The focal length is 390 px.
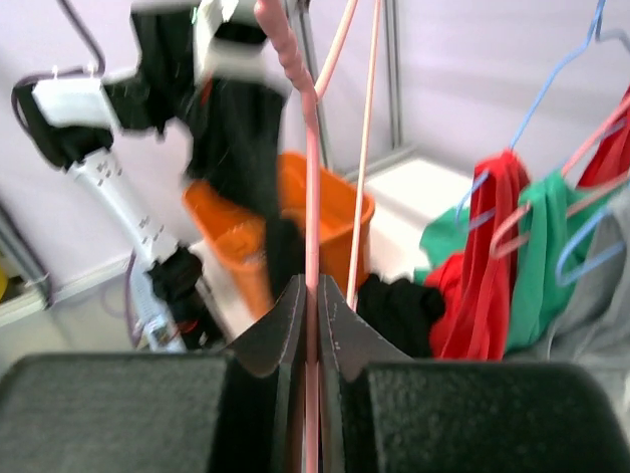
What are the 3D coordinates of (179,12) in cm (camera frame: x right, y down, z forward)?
(-11.3, -18.6, 32.4)

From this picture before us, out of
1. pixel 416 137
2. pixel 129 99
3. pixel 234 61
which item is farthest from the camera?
pixel 416 137

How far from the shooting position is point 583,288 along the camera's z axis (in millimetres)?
380

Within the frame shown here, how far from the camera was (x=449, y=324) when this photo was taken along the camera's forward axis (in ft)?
1.79

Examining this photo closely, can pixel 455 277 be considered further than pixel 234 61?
Yes

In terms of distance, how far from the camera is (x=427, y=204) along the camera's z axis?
0.93 meters

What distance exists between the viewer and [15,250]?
0.80m

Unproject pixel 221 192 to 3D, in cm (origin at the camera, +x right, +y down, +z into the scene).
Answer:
(-7.8, -3.7, 32.6)

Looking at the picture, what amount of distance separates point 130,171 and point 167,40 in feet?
1.94

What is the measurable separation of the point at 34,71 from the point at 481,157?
38.10 inches

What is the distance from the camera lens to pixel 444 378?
33 millimetres

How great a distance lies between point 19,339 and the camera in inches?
30.50

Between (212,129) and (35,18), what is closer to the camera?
(212,129)

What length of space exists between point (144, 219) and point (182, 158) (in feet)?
1.06

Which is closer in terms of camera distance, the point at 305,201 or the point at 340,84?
the point at 305,201

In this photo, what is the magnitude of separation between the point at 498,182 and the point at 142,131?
35.2cm

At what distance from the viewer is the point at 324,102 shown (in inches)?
41.08

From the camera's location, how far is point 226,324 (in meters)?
0.71

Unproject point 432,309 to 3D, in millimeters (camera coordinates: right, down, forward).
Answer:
(171, 106, 564)

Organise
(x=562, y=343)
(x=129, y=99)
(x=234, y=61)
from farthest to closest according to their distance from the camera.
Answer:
(x=562, y=343) → (x=129, y=99) → (x=234, y=61)

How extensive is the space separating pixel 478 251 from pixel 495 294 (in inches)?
1.98

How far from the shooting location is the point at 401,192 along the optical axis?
3.279ft

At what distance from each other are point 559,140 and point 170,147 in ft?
2.72
